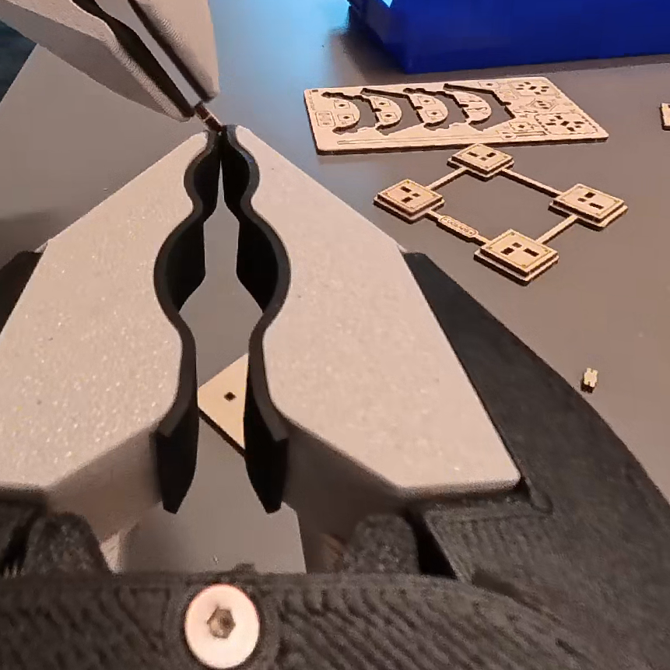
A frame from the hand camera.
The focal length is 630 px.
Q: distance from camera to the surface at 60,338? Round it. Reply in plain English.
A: In camera coordinates, the surface at 60,338 has a depth of 8 centimeters.
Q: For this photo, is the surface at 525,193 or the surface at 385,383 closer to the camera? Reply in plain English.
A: Of the surface at 525,193 and the surface at 385,383, nearest the camera position is the surface at 385,383.
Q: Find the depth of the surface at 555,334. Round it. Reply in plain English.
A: The distance between the lens and the surface at 555,334 is 26 centimeters.
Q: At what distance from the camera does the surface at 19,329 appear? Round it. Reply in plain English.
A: The surface at 19,329 has a depth from the camera of 8 centimeters.
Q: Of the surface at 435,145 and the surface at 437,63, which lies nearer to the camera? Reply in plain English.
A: From the camera's viewpoint, the closer of the surface at 435,145 and the surface at 437,63 is the surface at 435,145.
